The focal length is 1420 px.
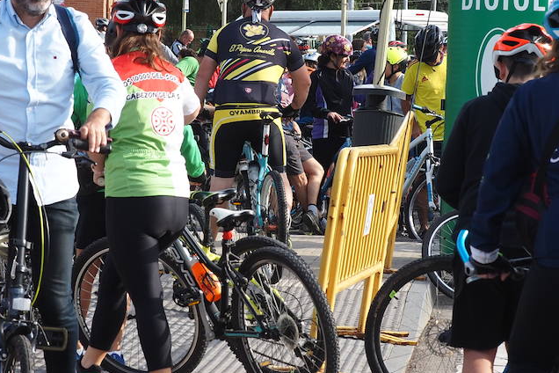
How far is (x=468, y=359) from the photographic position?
18.6ft

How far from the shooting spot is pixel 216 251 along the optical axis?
8136mm

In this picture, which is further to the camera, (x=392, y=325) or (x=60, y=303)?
(x=392, y=325)

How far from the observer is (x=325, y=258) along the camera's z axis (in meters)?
7.65

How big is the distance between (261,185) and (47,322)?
5.63 meters

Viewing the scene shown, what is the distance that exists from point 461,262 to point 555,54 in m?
1.30

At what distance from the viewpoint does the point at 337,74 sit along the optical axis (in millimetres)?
15787

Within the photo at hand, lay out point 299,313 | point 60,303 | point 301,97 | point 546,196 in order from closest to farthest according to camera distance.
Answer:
point 546,196
point 60,303
point 299,313
point 301,97

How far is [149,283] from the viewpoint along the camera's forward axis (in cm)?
637

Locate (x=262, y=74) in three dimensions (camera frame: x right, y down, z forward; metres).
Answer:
(-0.13, -0.86, 10.92)

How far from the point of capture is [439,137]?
44.3ft

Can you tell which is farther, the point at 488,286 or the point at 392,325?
the point at 392,325

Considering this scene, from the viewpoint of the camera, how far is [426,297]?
7.84 m

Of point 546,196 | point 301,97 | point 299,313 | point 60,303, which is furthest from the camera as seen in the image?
point 301,97

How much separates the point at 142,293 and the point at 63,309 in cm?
83

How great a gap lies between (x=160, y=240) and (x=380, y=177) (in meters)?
2.33

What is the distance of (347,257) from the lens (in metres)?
7.91

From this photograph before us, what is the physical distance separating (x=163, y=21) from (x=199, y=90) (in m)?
3.57

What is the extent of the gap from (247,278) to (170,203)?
1.87 feet

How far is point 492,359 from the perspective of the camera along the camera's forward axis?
5697 millimetres

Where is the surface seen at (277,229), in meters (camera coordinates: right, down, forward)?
(-0.02, 0.33, 11.05)

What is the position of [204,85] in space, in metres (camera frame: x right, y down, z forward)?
(-0.55, -0.74, 10.37)

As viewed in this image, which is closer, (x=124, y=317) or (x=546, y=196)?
(x=546, y=196)
